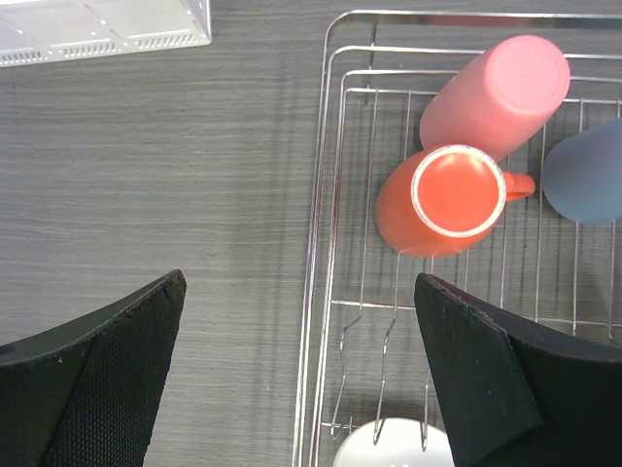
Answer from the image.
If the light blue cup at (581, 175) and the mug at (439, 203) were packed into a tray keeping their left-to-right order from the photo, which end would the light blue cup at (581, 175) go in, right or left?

right

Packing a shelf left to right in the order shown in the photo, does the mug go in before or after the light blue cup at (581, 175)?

before

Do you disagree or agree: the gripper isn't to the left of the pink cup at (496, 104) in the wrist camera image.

disagree

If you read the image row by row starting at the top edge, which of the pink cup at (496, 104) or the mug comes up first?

the pink cup

